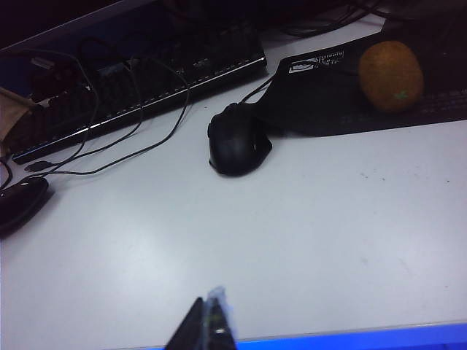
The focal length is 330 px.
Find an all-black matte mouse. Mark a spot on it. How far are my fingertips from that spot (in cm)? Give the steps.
Where the fingertips would meet: at (206, 303), depth ≈ 9.6 cm
All-black matte mouse: at (238, 140), depth ≈ 32.8 cm
Forward = object depth − fingertip depth = 32.8 − 9.6 = 23.2 cm
Right of the fingertips ≈ 1.0 cm
Down from the fingertips ≈ -7.0 cm
Straight-line distance = √(forward² + right² + down²) = √(23.2² + 1.0² + (-7.0)²) = 24.3 cm
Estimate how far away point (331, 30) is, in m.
0.520
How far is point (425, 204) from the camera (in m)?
0.236
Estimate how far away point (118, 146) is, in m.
0.475
